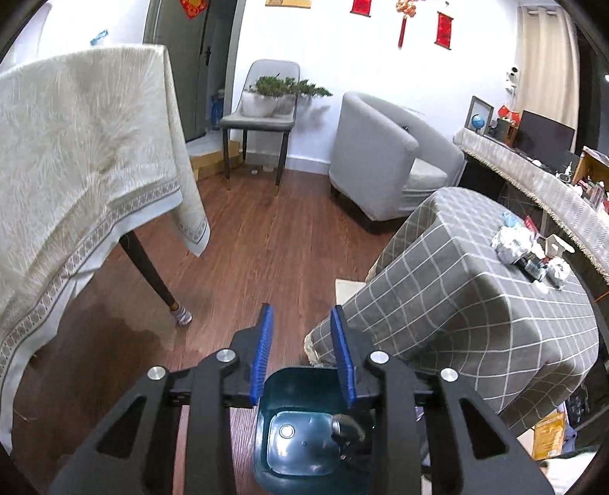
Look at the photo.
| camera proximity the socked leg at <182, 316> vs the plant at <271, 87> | the socked leg |
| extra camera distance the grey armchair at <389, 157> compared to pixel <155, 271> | 0.446 m |
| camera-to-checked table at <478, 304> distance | 0.225 m |
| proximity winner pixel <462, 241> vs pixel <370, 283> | pixel <462, 241> |
